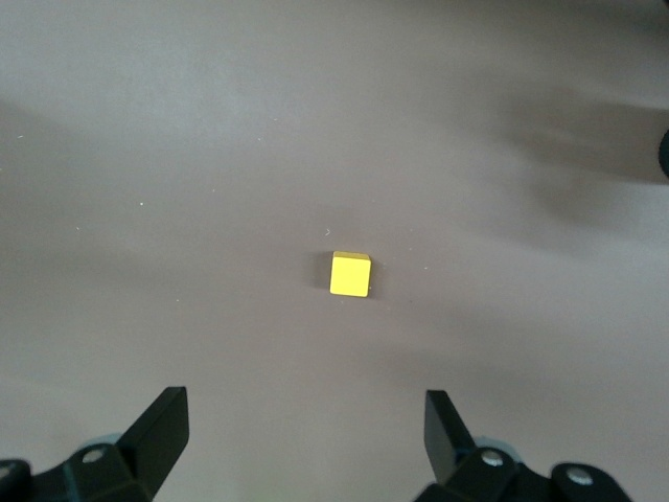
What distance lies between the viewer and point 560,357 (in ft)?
1.952

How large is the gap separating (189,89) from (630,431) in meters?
0.818

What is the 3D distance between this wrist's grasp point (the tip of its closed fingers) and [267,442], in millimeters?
535

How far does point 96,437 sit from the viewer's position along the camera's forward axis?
63.9 centimetres

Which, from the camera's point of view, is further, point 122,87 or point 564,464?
point 122,87

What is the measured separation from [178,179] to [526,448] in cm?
65.9

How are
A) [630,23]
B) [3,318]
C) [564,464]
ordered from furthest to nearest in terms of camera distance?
1. [3,318]
2. [630,23]
3. [564,464]

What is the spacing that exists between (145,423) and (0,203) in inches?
25.08

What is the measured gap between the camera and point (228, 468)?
0.641m

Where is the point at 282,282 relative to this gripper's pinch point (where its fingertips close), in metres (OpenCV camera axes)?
(-0.068, -0.016, 0.424)

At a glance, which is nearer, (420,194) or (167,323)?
(420,194)

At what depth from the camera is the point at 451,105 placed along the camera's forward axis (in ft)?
1.772

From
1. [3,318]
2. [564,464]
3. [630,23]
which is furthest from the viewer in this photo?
[3,318]

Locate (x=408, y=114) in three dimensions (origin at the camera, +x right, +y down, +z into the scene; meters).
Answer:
(0.096, -0.186, 0.544)

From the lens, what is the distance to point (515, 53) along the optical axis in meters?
0.527

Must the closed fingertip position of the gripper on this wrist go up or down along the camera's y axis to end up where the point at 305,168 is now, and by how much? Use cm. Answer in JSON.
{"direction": "up", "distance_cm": 17.5}

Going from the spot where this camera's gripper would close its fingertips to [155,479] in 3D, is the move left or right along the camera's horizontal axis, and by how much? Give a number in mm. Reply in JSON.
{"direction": "left", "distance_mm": 44}

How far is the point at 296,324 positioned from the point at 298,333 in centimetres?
1.3

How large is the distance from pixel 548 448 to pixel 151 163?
72.9 cm

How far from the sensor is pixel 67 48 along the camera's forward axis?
541mm

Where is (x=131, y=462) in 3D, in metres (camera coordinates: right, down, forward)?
(-0.059, 0.060, 0.114)

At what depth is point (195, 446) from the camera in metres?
0.636

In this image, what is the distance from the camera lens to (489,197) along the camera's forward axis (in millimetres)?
559

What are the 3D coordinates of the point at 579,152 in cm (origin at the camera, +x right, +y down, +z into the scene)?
(33.0, -13.7, 54.6)

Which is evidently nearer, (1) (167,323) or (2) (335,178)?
(2) (335,178)

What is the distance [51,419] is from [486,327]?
691 mm

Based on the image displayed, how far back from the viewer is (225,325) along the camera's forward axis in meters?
0.601
